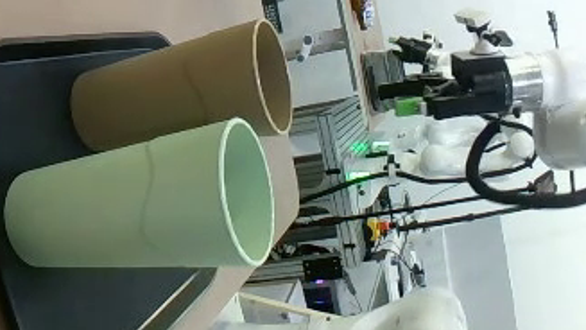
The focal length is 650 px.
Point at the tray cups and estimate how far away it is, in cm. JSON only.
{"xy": [147, 201], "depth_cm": 34.7}
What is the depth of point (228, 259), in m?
0.352
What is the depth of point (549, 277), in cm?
346.8
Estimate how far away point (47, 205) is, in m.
0.375
